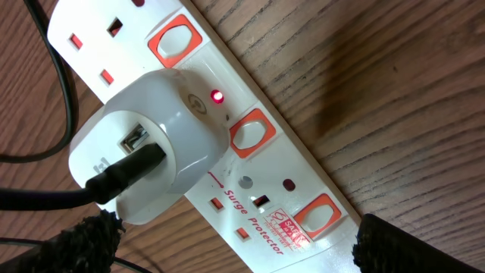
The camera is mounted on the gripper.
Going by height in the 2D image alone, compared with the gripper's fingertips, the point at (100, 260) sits lower.
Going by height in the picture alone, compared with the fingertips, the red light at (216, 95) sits higher.
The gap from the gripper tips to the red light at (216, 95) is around 2 inches.
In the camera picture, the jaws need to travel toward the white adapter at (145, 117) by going up.
